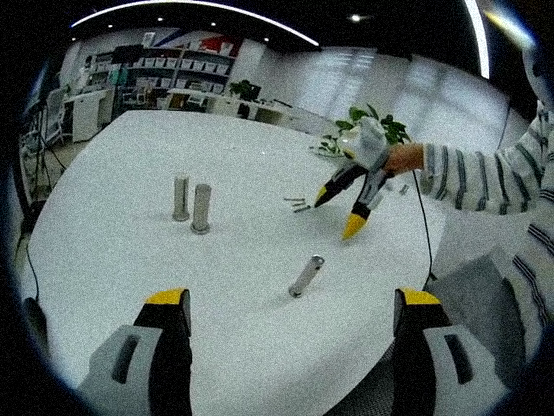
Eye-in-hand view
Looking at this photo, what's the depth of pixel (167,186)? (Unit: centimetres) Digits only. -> 26.4
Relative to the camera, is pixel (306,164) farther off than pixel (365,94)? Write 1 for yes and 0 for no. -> 0
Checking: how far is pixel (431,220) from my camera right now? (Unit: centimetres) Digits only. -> 82.6
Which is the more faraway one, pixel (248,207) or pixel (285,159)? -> pixel (285,159)
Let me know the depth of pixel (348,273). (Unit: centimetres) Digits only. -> 26.1
